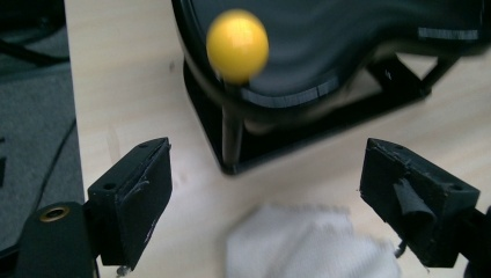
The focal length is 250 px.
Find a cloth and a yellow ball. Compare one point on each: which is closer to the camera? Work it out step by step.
Cloth: pixel (291, 241), depth ~ 20.8 cm
Yellow ball: pixel (237, 45), depth ~ 11.8 cm
Comparison: 11.8 < 20.8
Closer to the camera: yellow ball
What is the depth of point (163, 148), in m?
0.090
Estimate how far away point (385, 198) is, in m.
0.083
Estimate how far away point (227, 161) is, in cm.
23.1
